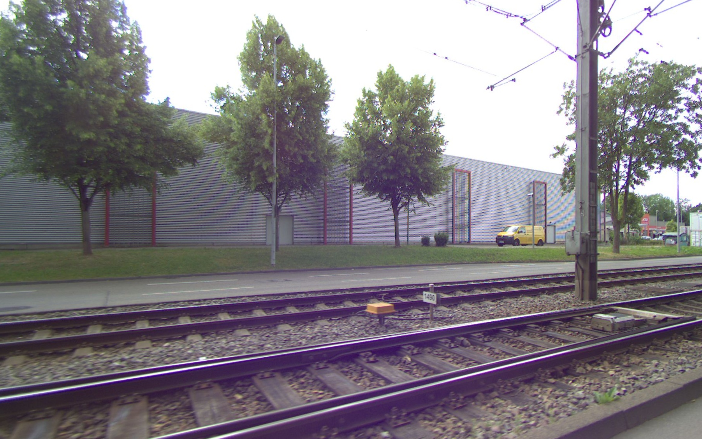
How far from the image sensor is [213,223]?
2756 centimetres

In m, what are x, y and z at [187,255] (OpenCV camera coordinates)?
(-7.98, 1.70, 18.89)

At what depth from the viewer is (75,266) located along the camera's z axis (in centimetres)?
1596

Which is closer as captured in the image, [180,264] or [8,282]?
[8,282]

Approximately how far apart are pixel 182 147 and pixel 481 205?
107 ft

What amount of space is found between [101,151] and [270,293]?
502 inches

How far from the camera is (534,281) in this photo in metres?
11.3

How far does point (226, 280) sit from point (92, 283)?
4.28m

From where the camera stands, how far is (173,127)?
19205 millimetres

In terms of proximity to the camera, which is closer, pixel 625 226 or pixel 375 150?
pixel 375 150

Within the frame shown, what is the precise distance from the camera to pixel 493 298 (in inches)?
322

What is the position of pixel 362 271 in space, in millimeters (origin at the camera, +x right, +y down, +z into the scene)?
(488, 2145, 16470)

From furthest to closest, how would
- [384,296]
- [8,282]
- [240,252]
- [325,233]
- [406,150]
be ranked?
1. [325,233]
2. [406,150]
3. [240,252]
4. [8,282]
5. [384,296]

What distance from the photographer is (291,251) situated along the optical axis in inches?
884

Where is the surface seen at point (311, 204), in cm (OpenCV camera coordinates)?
(-321, -118, 3172)

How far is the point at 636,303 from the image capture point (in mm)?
7637

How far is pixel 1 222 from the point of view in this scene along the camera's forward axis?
21.7 meters

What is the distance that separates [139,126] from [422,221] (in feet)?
85.6

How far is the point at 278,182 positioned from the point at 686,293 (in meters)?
17.3

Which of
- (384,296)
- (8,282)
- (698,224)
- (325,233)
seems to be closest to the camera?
(384,296)

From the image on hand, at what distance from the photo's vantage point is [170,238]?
26044 mm

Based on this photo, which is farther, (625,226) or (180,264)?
(625,226)

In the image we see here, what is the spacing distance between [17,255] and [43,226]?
7.12m
